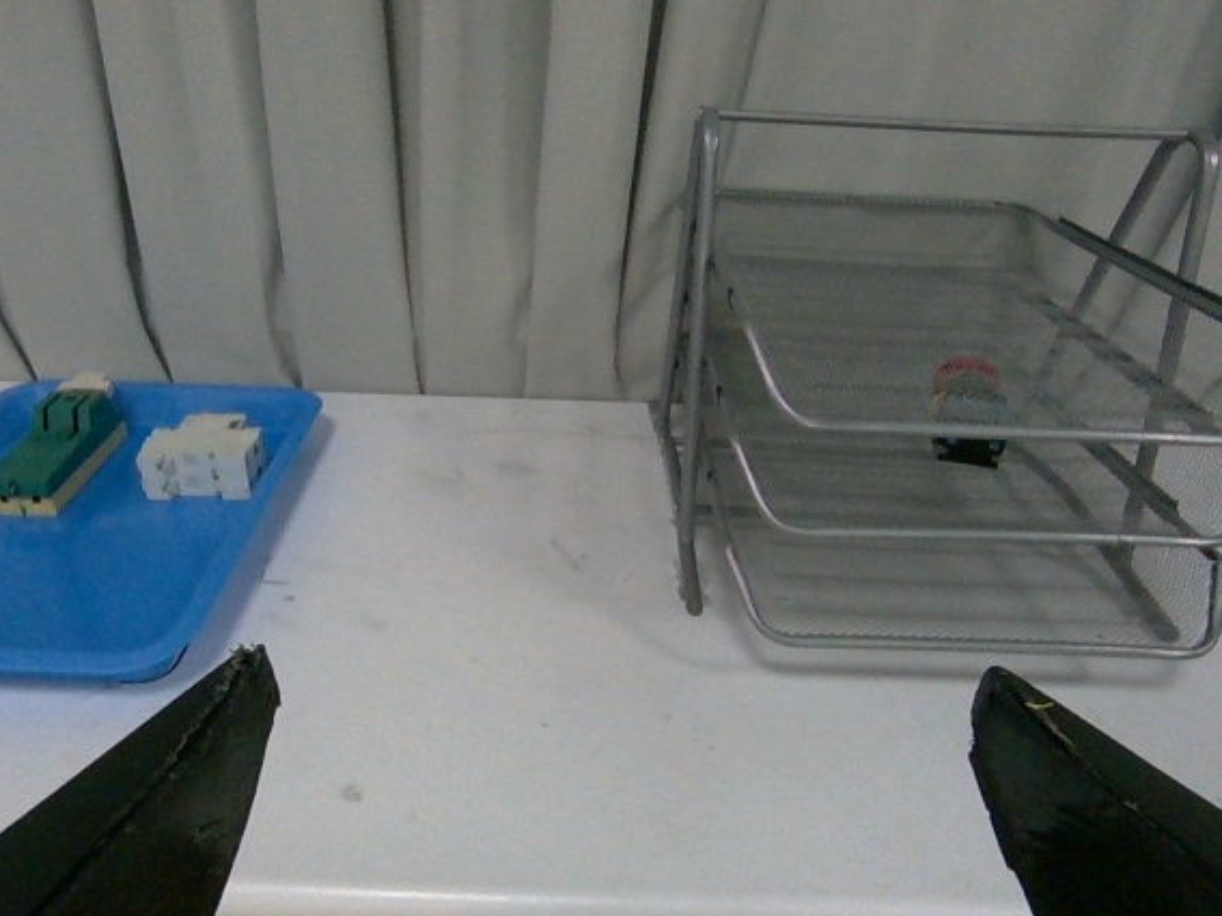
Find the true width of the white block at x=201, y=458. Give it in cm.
Around 8.7 centimetres across.
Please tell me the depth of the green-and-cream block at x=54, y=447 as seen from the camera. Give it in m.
0.620 metres.
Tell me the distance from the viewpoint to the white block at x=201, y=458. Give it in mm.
Close to 604 millimetres.
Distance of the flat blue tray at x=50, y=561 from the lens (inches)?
Looks like 21.4 inches.
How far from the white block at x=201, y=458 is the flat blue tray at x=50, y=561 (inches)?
Best guess: 4.6 inches.
